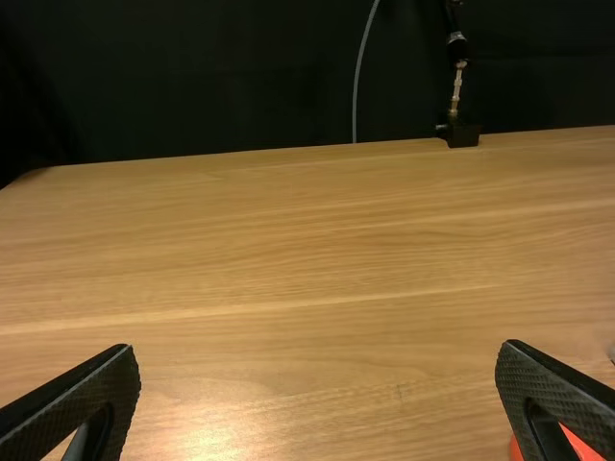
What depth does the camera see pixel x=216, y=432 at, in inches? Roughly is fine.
9 in
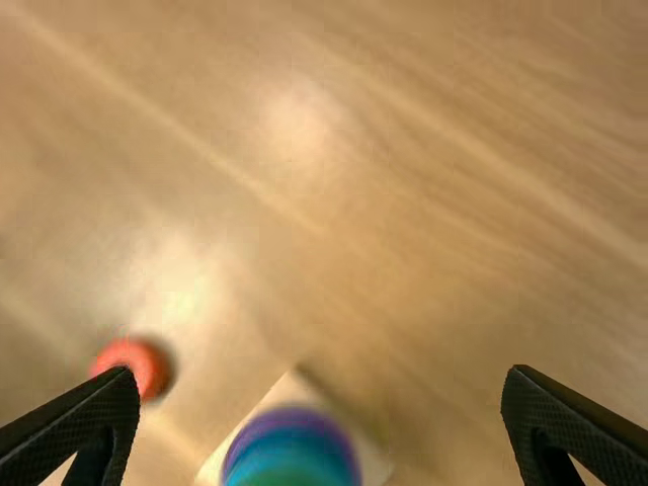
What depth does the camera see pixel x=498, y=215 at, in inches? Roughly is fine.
10 in
